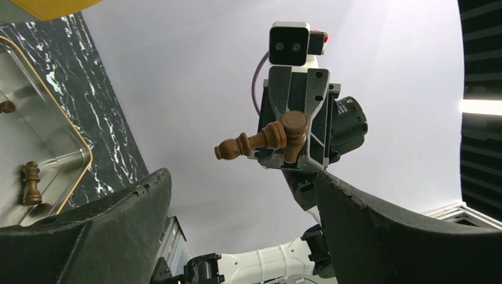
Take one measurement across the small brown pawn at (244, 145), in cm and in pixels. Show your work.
Physical size ≈ 4.3 cm
Opposite edges: (216, 155), (284, 132)
Apparent size = √((284 − 216)² + (155 − 132)²) = 72 px
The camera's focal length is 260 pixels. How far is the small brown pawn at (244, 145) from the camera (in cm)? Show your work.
Depth = focal length × physical size / apparent size = 260 × 4.3 / 72 = 15.5 cm
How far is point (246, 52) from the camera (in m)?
0.711
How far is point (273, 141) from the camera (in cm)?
15.2
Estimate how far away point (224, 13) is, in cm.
68.6
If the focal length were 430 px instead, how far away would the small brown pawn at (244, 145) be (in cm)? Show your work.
Depth = focal length × physical size / apparent size = 430 × 4.3 / 72 = 25.7 cm
